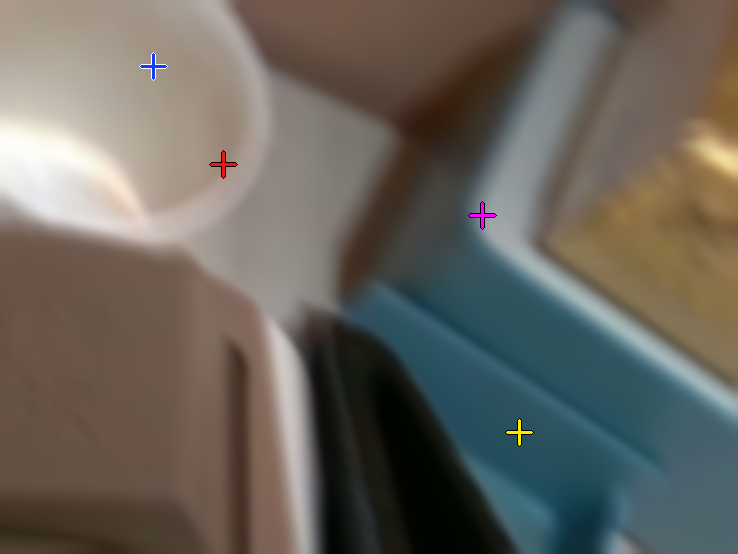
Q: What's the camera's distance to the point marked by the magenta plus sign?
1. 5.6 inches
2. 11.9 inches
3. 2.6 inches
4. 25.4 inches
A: 2. 11.9 inches
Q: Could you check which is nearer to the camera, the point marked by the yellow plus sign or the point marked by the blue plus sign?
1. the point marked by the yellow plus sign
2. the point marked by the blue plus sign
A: 2. the point marked by the blue plus sign
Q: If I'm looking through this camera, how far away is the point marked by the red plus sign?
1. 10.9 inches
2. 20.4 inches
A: 1. 10.9 inches
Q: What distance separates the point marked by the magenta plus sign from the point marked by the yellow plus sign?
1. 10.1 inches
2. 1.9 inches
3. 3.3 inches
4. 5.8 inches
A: 3. 3.3 inches
